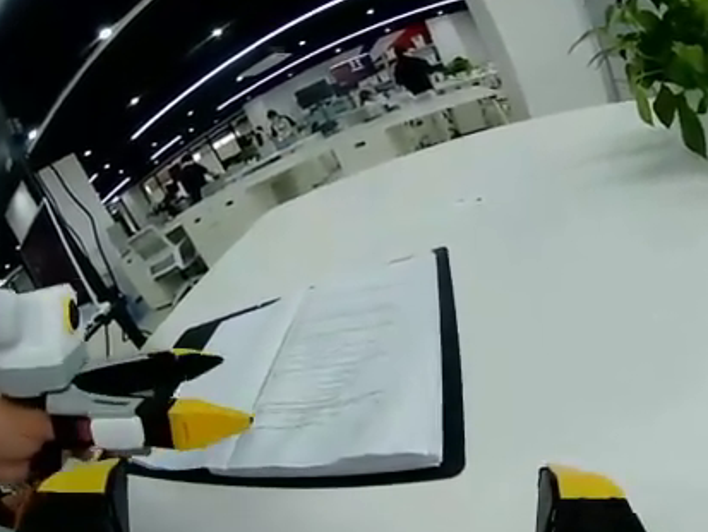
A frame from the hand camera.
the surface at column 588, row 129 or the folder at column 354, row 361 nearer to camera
folder at column 354, row 361

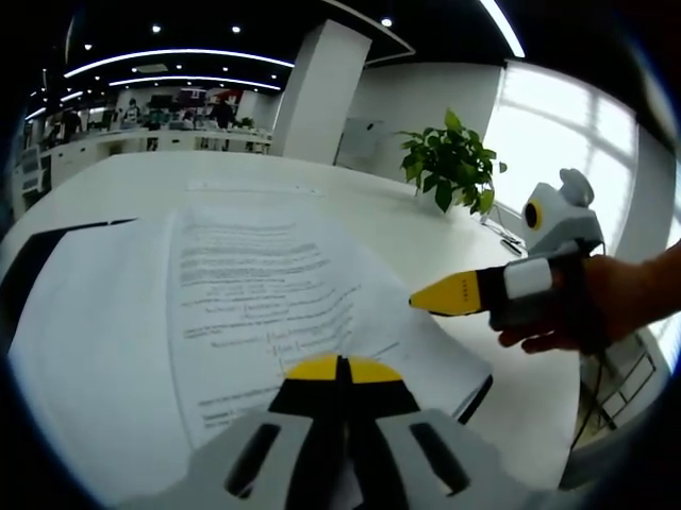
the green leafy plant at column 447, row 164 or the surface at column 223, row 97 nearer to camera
green leafy plant at column 447, row 164

